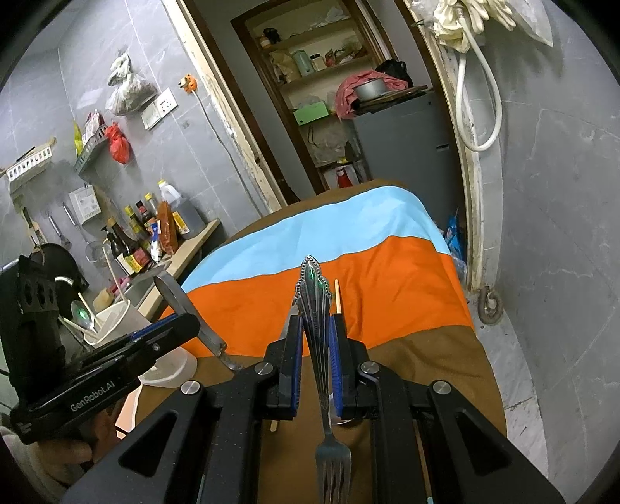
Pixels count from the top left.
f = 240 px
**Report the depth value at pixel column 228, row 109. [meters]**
Looks like 0.623 m.

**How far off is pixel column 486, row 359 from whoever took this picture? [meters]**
0.163 m, roughly.

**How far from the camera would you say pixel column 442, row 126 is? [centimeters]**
86.9 cm from the camera.

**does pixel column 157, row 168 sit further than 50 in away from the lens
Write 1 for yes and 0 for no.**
0

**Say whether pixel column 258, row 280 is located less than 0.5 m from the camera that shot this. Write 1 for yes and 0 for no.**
1

